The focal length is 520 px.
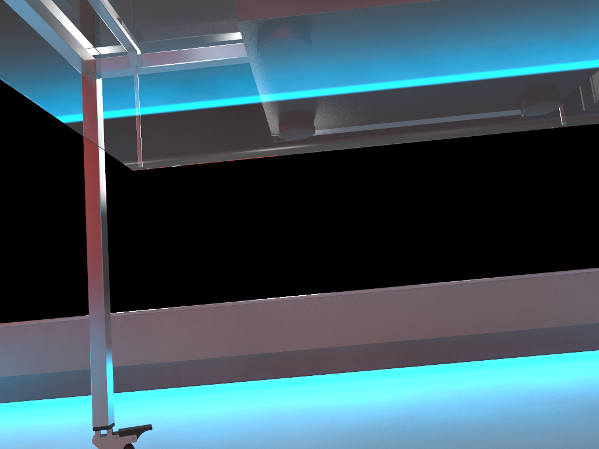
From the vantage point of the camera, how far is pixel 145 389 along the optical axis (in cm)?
168

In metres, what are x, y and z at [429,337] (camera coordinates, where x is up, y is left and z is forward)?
(-0.32, -0.37, 1.47)

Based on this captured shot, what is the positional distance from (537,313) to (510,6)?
120 cm

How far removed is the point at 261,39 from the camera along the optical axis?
48cm

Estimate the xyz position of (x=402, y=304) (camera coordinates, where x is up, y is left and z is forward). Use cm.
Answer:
(-23, -30, 148)

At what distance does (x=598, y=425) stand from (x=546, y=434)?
94 millimetres

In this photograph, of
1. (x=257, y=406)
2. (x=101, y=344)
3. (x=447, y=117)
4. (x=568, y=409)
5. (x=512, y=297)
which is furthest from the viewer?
(x=512, y=297)

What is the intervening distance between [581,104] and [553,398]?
0.60 meters

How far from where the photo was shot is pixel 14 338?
152cm

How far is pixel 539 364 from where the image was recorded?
146cm

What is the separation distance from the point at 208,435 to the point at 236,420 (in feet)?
0.41

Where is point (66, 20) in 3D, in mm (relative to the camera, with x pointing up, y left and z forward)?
(164, 187, 416)

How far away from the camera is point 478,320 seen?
1467mm

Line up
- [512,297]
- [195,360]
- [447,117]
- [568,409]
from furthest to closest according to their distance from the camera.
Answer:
[195,360] → [512,297] → [568,409] → [447,117]

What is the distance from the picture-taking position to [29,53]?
462 millimetres

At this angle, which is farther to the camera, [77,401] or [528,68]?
[77,401]

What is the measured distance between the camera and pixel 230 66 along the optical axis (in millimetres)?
522

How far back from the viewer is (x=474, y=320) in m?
1.47

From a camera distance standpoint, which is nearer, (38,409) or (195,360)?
(38,409)

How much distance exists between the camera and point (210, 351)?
4.88 ft

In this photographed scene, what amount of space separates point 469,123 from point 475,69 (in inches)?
7.8

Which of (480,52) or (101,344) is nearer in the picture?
(480,52)

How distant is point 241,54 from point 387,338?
3.70 feet
